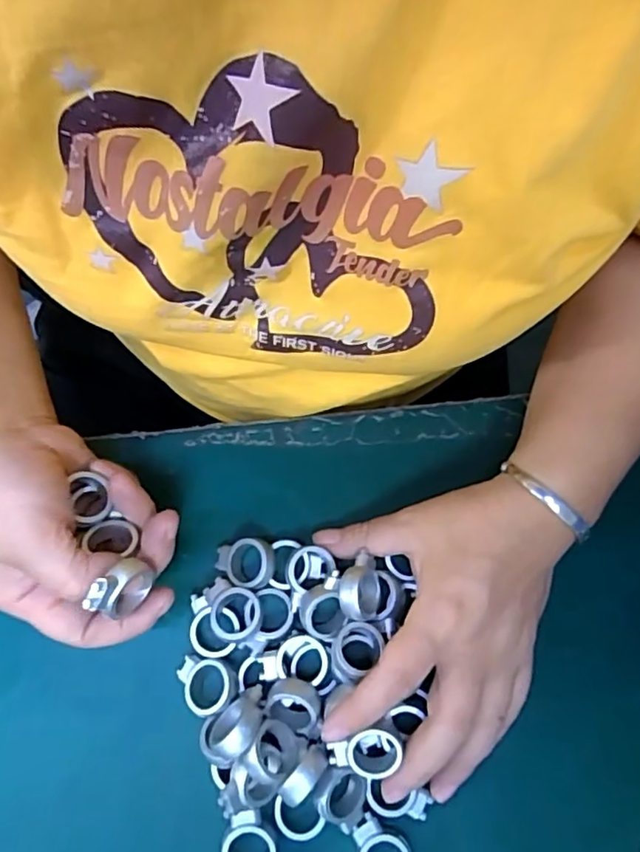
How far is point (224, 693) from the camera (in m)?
0.289
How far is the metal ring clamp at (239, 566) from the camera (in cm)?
31.5
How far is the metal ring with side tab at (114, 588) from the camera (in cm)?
25.7
